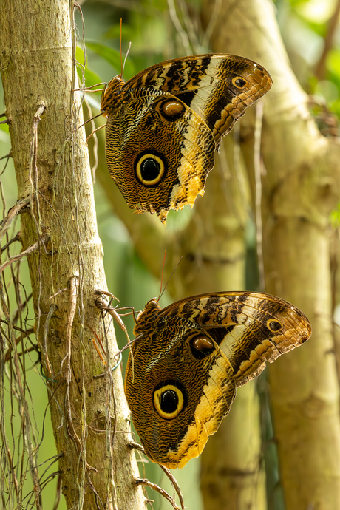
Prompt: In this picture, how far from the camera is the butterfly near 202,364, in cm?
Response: approximately 28.4cm

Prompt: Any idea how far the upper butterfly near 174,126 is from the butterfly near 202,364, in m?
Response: approximately 0.105m

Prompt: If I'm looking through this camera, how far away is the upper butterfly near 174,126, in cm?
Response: approximately 27.3cm

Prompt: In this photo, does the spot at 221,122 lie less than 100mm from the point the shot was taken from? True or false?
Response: false

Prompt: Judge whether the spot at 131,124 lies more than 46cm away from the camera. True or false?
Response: false

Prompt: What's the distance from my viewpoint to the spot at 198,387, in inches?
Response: approximately 11.2in

